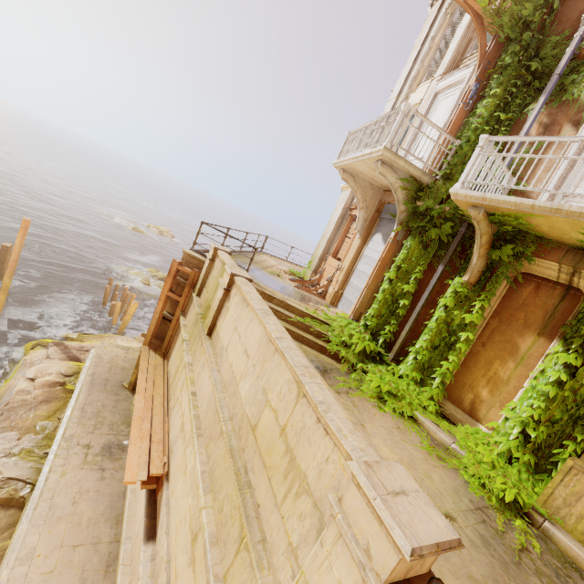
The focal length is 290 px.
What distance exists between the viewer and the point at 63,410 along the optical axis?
31.8 feet

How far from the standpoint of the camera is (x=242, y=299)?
545 centimetres

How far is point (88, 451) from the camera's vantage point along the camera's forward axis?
24.0 ft

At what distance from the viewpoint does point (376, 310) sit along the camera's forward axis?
27.0 feet

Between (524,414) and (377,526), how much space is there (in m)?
5.11

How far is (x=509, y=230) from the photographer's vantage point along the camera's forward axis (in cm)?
572

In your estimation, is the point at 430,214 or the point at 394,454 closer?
the point at 394,454

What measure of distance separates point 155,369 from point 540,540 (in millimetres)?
8791

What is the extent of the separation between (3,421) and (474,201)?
1355cm

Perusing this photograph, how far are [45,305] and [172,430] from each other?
18.1 meters

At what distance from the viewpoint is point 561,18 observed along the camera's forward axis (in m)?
6.83

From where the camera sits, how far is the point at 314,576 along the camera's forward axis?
2186mm

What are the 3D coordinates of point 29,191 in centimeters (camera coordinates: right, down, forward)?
(-3818, -1468, 4250)

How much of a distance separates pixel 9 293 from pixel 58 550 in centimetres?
1912

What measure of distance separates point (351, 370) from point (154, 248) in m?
42.5

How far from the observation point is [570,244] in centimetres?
535

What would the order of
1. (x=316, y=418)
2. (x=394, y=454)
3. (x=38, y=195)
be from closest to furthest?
(x=316, y=418), (x=394, y=454), (x=38, y=195)

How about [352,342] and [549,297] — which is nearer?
[549,297]

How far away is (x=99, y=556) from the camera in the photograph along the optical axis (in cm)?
556

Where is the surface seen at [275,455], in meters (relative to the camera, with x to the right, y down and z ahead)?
(-0.19, 1.80, 3.20)

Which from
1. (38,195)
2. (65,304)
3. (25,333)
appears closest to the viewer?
(25,333)

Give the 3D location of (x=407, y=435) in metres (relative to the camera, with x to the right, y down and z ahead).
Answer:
(2.14, 2.67, 5.42)

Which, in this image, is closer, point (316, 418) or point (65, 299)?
point (316, 418)
